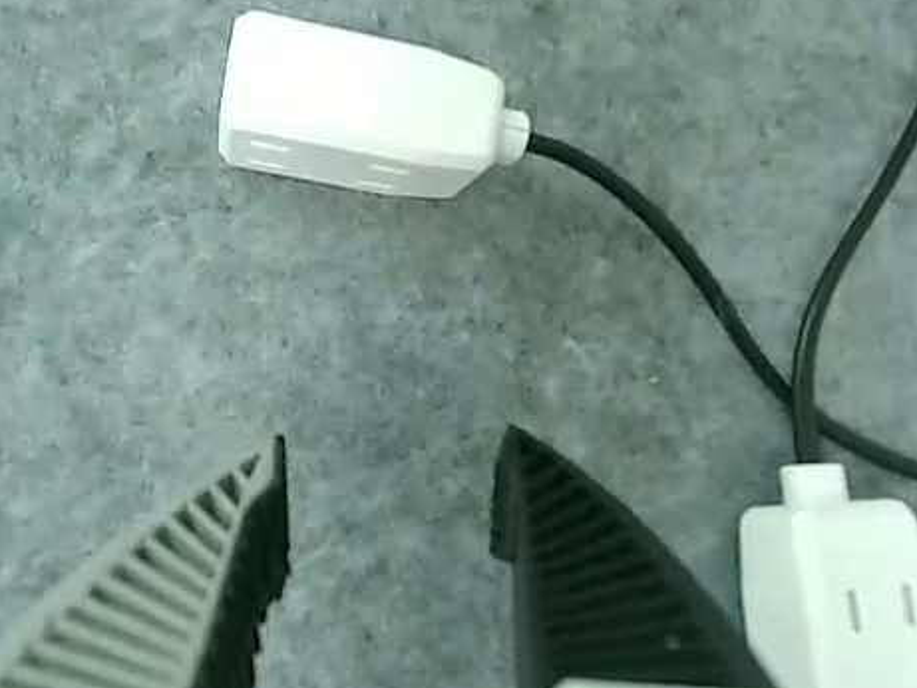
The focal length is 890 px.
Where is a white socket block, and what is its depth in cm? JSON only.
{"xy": [361, 138], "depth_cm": 15.6}
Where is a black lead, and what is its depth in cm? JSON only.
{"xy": [679, 255], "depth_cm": 18.5}
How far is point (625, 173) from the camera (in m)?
0.19
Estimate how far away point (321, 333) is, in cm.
17.7
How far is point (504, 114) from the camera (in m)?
0.17
